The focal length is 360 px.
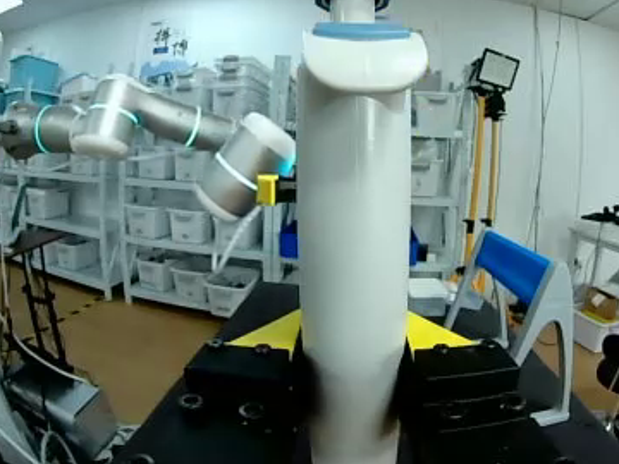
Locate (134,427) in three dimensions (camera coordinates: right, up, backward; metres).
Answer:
(-0.776, -0.867, -1.286)

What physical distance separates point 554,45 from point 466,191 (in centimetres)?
173.3

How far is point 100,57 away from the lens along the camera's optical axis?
110.70 inches

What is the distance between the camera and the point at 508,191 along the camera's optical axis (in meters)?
2.538

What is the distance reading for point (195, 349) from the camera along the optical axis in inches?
81.00

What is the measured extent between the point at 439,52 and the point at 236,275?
227.5cm

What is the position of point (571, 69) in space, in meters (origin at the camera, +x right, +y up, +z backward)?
(2.235, 1.342, -2.277)

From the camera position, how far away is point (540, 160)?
245.8 centimetres

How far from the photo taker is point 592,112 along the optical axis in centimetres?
231.3

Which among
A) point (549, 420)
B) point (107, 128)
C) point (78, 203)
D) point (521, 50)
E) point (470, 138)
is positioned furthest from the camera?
point (78, 203)

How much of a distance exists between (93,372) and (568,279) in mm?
2101

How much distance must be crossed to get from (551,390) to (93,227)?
3.059 m

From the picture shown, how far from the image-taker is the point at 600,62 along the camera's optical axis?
2.209m

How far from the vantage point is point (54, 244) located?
268.4cm

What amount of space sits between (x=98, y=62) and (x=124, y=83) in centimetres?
299.3

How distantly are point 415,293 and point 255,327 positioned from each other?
16.12 inches

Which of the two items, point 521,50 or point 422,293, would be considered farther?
point 521,50

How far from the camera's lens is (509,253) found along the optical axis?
20.69 inches

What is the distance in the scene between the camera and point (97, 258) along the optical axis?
294.3cm

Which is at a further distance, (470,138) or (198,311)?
(198,311)

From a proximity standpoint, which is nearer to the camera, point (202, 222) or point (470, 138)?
point (470, 138)

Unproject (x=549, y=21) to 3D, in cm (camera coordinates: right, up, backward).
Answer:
(204.2, 177.2, -222.0)

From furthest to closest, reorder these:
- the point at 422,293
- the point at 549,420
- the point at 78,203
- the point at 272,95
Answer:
1. the point at 78,203
2. the point at 272,95
3. the point at 422,293
4. the point at 549,420
